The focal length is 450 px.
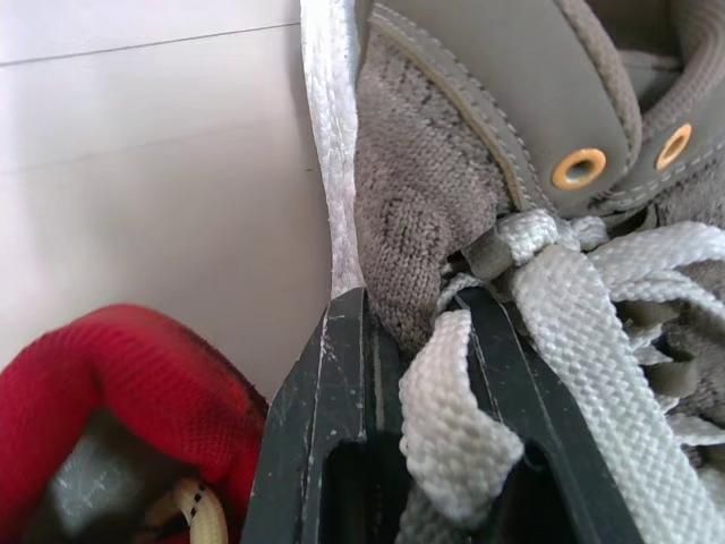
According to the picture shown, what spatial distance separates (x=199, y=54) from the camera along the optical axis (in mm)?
131

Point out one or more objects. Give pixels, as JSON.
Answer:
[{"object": "flat grey lace", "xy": [448, 421]}]

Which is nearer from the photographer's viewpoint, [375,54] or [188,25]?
[375,54]

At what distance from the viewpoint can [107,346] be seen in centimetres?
7.5

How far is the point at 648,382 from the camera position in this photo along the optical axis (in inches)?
3.17

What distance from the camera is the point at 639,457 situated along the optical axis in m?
0.06

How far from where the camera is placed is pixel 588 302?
6.6 centimetres

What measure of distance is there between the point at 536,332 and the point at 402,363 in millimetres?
20

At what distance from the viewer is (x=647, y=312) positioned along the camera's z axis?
0.248 feet

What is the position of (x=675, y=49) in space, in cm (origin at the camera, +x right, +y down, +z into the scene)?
(4.9, -3.5, 7.1)

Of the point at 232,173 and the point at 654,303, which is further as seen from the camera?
the point at 232,173

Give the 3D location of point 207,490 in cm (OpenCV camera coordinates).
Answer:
(-3.0, 4.2, 8.7)

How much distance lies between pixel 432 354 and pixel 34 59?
135 millimetres

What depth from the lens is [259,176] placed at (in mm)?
129

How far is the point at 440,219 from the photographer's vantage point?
0.07 meters

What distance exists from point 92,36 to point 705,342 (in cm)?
16.4

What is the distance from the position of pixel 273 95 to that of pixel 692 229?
0.11 m
